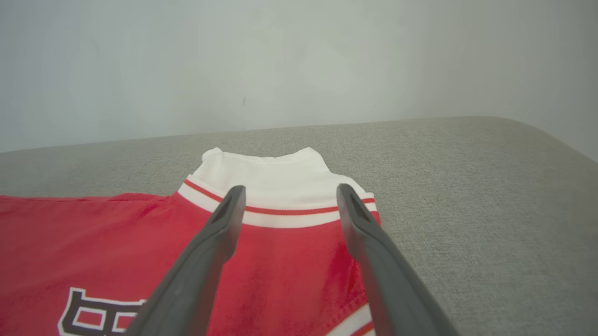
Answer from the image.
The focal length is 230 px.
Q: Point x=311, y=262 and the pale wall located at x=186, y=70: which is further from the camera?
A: the pale wall located at x=186, y=70
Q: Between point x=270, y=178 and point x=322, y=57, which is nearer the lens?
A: point x=270, y=178
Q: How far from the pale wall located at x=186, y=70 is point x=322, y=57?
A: approximately 26.2 cm
